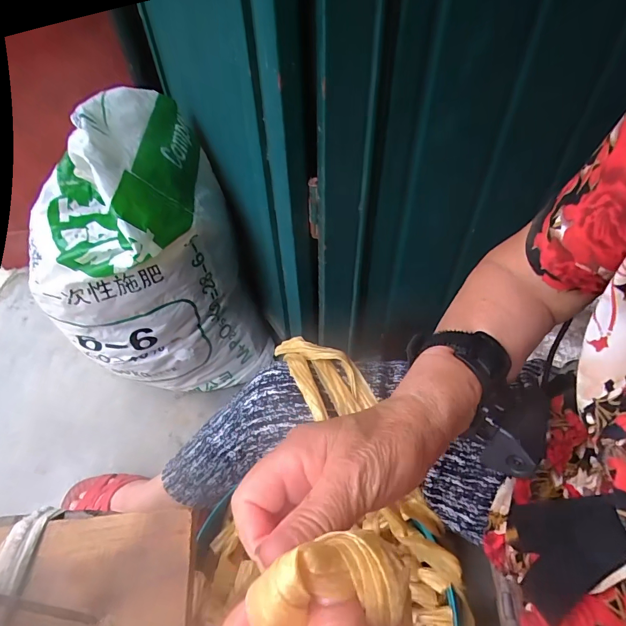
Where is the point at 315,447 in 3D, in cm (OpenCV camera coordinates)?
(0.1, 6.8, 19.6)

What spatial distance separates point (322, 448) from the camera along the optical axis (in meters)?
0.20

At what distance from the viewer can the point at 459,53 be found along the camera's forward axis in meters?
0.38

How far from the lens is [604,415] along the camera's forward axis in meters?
0.24

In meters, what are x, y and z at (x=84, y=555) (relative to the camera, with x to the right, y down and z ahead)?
(-0.135, 0.143, 0.231)

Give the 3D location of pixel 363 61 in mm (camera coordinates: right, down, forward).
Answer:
(46, -232, 361)

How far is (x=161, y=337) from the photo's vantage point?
0.67 metres

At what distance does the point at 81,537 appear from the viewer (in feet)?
0.78

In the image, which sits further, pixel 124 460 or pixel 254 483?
pixel 124 460

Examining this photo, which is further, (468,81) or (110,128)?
(110,128)

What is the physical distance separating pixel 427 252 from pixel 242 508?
56.3cm

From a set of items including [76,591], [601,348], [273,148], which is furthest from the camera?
[273,148]

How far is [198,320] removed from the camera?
27.40 inches

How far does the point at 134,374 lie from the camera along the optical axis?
72.2 cm

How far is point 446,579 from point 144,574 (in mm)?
271

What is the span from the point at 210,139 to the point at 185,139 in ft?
0.14

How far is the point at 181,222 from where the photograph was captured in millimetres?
553

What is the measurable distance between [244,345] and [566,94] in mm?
646

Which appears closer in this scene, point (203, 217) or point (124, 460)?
point (203, 217)

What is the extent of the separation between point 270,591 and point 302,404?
0.782 feet

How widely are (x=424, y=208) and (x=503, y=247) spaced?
28.4cm

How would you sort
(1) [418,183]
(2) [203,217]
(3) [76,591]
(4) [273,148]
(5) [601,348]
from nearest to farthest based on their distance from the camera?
(3) [76,591]
(5) [601,348]
(4) [273,148]
(1) [418,183]
(2) [203,217]

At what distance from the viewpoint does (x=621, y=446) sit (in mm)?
203
